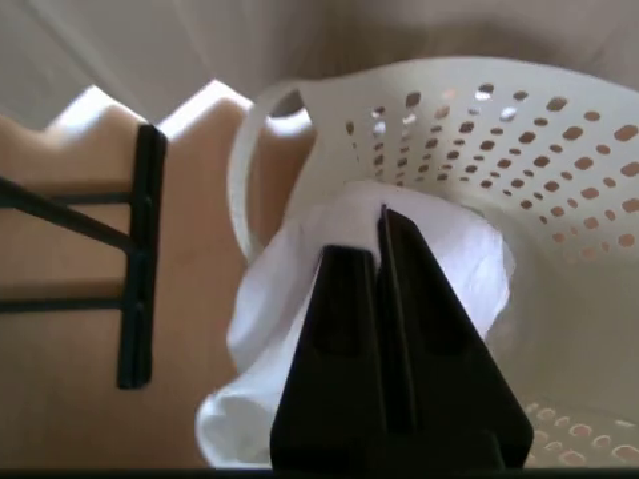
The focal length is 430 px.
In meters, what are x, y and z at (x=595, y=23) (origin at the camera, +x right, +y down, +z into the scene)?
(0.360, -0.282, 0.540)

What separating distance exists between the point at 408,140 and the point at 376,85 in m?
0.126

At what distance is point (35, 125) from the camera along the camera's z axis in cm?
72.3

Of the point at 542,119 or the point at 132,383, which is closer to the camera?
the point at 542,119

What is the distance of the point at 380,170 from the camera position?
0.531 meters

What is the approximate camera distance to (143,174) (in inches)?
28.46

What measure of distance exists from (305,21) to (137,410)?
0.601 m

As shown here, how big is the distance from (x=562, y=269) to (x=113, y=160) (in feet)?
2.412

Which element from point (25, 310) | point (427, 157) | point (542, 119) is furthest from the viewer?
point (25, 310)

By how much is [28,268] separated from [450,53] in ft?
2.408

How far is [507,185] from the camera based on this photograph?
584 millimetres

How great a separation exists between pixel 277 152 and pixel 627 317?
1.838 ft

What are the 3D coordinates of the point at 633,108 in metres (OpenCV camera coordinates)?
(0.299, -0.125, 0.394)

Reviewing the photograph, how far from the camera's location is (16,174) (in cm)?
76.0

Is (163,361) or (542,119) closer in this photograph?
(542,119)

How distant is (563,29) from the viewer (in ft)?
1.826

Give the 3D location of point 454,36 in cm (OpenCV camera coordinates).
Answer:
(18.1, -27.1, 56.7)

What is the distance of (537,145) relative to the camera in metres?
0.494

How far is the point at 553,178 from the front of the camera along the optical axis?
52.6 centimetres

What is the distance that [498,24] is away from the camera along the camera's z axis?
0.550 m

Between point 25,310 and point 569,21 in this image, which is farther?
point 25,310

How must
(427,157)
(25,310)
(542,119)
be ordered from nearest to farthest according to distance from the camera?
(542,119) < (427,157) < (25,310)

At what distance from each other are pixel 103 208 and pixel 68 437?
35.5cm
